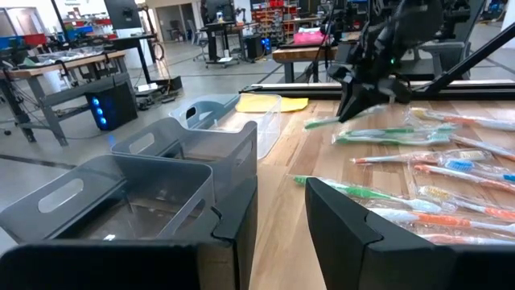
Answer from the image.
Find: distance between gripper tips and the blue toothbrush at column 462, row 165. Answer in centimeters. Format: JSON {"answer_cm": 40.3}
